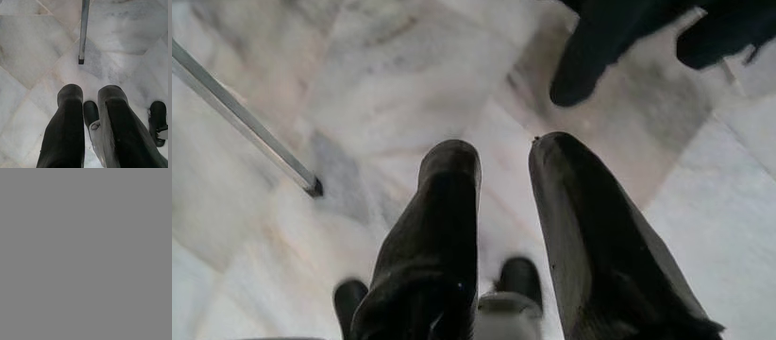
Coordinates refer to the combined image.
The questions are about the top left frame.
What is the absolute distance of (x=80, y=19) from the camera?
2.034ft

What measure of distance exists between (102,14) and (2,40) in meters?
0.42

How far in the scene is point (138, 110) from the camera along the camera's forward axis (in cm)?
64.8

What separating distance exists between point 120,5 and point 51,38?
1.030ft

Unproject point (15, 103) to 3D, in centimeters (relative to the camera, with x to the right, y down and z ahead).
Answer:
(-28.5, 8.0, 62.2)

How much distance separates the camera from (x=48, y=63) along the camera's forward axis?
0.62 meters

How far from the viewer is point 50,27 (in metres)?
0.61

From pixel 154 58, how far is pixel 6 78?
0.62 meters

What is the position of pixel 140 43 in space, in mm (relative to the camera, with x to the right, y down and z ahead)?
(238, -171, 639)

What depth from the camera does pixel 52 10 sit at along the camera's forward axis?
0.61 m

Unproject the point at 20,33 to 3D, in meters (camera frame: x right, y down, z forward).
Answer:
(-0.259, -0.205, 0.611)

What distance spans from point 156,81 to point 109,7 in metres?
0.37

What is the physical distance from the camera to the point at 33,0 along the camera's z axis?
0.61 meters

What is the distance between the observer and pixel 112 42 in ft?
2.07

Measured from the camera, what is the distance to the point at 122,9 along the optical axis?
0.63 meters

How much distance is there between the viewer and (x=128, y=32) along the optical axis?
0.64m

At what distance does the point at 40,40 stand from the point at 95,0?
27.9cm

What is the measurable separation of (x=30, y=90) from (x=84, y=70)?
0.776ft
